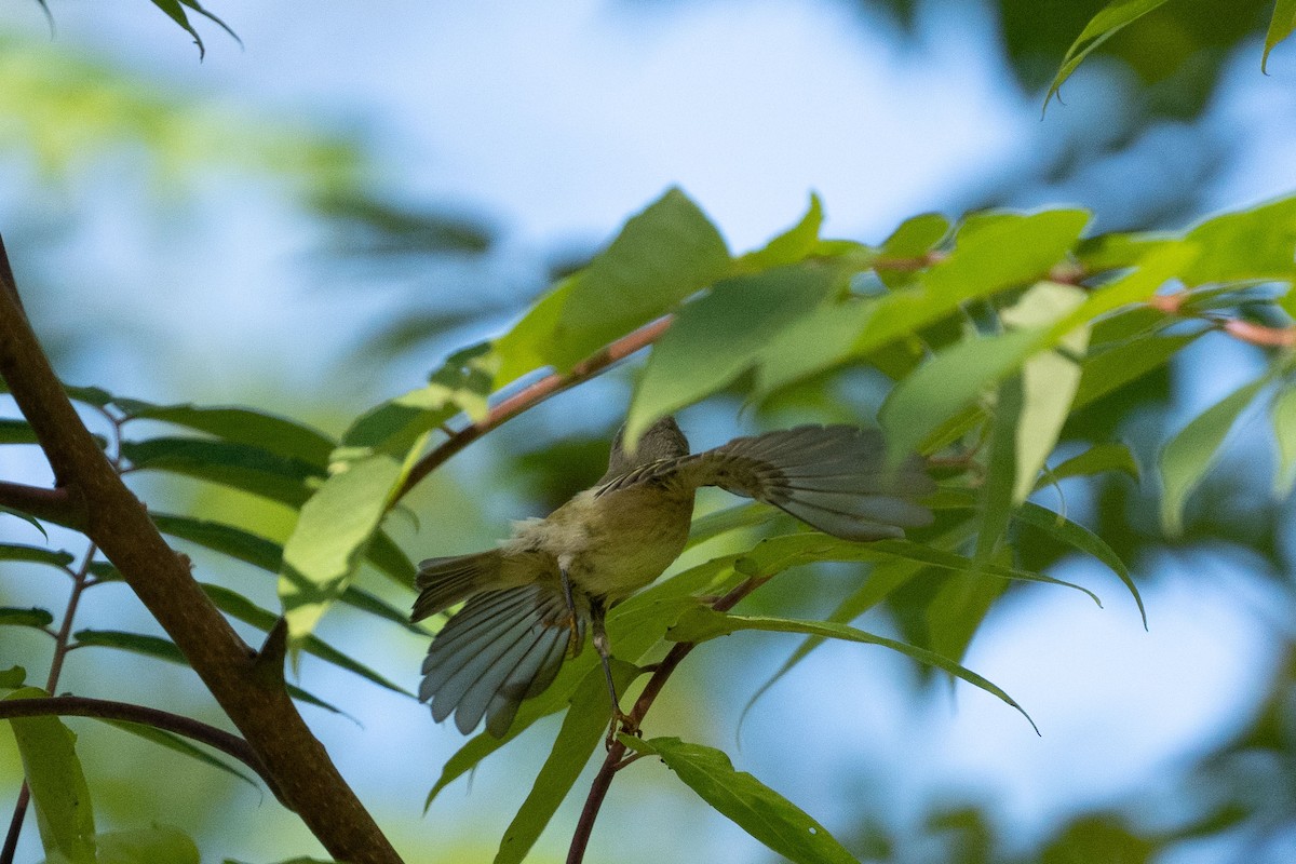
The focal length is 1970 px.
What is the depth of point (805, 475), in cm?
49.8
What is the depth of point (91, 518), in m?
0.472
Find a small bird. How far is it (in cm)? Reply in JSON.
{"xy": [633, 553], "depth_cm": 63.7}
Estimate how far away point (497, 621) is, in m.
0.635
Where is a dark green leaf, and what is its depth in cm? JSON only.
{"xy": [829, 630], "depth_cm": 48.2}
